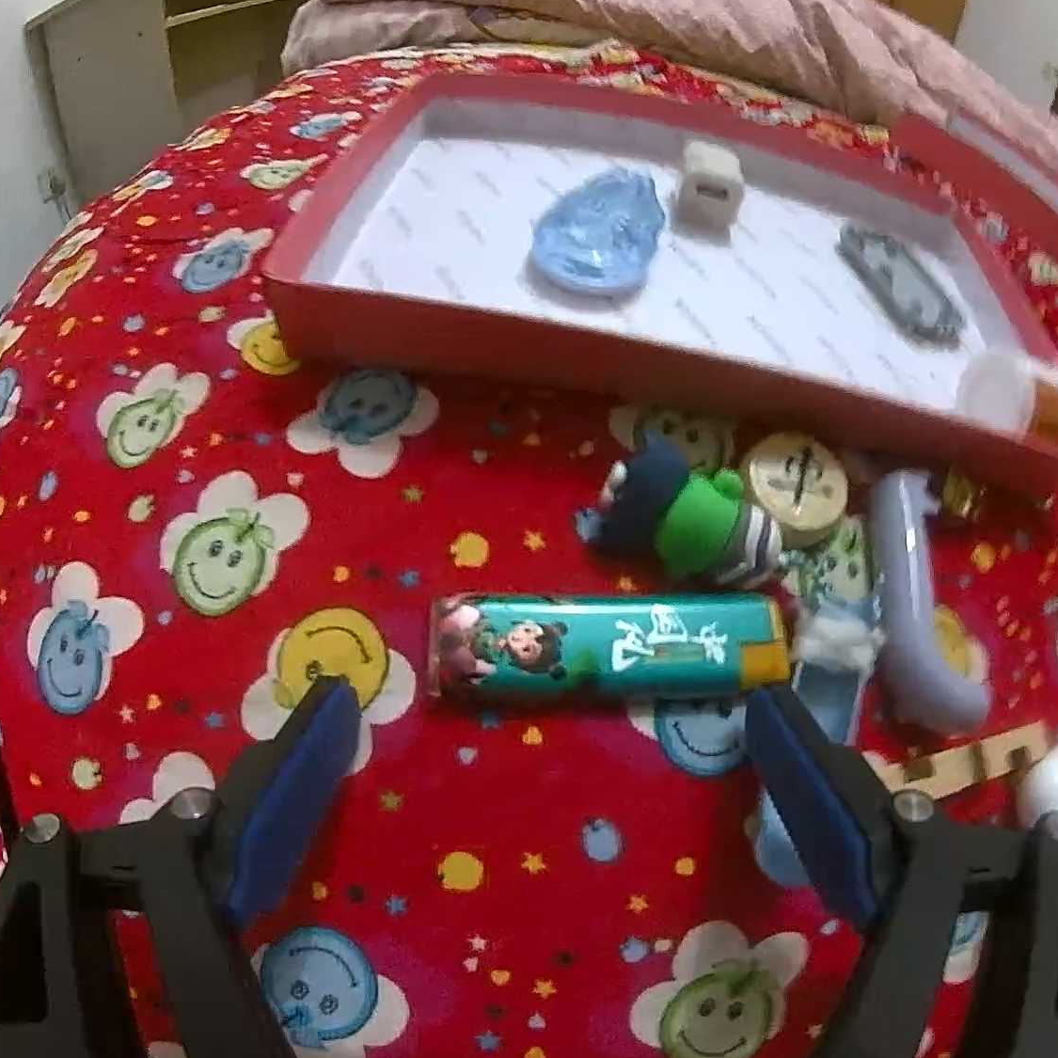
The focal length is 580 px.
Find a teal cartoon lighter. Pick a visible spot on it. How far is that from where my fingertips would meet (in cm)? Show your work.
Where the fingertips would meet: pixel (548, 682), depth ≈ 13.1 cm
Teal cartoon lighter: pixel (608, 646), depth ≈ 11.8 cm
Ahead = object depth − fingertip depth = 11.8 − 13.1 = -1.3 cm
Right of the fingertips ≈ 1.3 cm
Down from the fingertips ≈ -1.1 cm
Distance = √(ahead² + right² + down²) = √((-1.3)² + 1.3² + (-1.1)²) = 2.1 cm
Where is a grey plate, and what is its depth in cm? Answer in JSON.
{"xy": [903, 284], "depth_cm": 20.1}
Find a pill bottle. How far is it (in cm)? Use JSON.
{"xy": [1025, 402], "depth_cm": 13.5}
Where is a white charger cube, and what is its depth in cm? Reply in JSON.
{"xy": [707, 187], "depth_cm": 18.8}
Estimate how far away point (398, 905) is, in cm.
9.9
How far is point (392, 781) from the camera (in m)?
0.112
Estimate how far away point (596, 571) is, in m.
0.137
